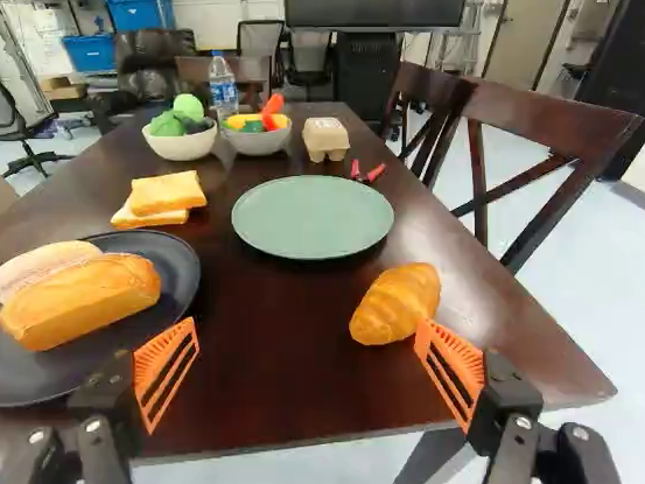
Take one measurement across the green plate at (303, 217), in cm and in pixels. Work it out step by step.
True size ≈ 25.1 cm
Edge pixels: (232, 221), (393, 213)
Apparent size = √((393 − 232)² + (221 − 213)²) = 161 px
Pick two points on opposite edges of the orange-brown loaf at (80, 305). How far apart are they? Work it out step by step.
True size ≈ 6.3 cm
Edge pixels: (66, 269), (91, 330)
Apparent size = √((91 − 66)² + (330 − 269)²) = 66 px
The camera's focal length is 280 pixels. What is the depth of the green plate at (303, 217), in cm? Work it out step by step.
Distance from the camera = focal length × true size / apparent size = 280 × 25.1 / 161 = 43.7 cm
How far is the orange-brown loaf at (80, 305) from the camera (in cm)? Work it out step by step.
Distance from the camera = focal length × true size / apparent size = 280 × 6.3 / 66 = 26.7 cm
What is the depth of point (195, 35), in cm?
316.8
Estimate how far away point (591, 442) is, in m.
0.096
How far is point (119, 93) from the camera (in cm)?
237.9
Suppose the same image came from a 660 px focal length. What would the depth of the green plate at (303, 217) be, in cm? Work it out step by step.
Distance from the camera = focal length × true size / apparent size = 660 × 25.1 / 161 = 102.9 cm
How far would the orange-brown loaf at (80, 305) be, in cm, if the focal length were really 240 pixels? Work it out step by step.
Distance from the camera = focal length × true size / apparent size = 240 × 6.3 / 66 = 22.9 cm
